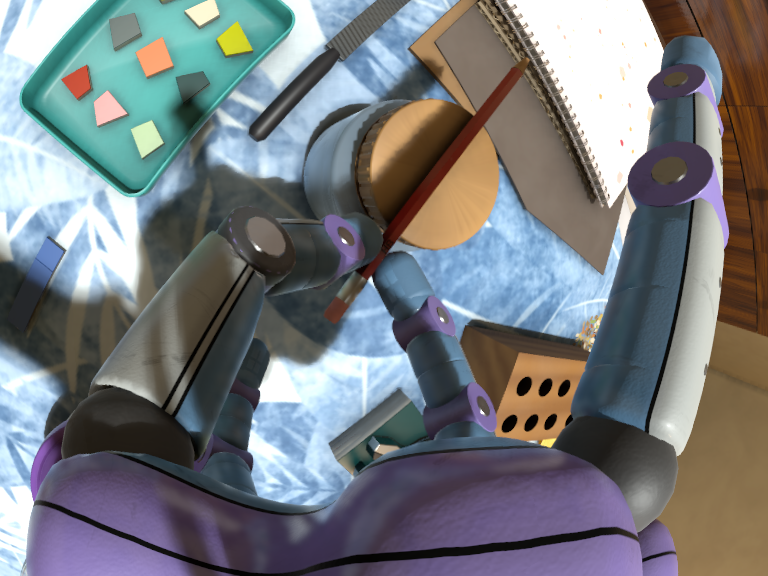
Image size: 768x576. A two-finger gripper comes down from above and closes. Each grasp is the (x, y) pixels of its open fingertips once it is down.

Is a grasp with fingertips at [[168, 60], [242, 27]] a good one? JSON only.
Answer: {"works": false, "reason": "finger_hits_object"}

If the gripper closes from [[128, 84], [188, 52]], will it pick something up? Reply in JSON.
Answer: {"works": true}

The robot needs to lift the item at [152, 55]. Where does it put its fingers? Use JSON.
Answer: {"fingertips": [[126, 79], [187, 51]]}

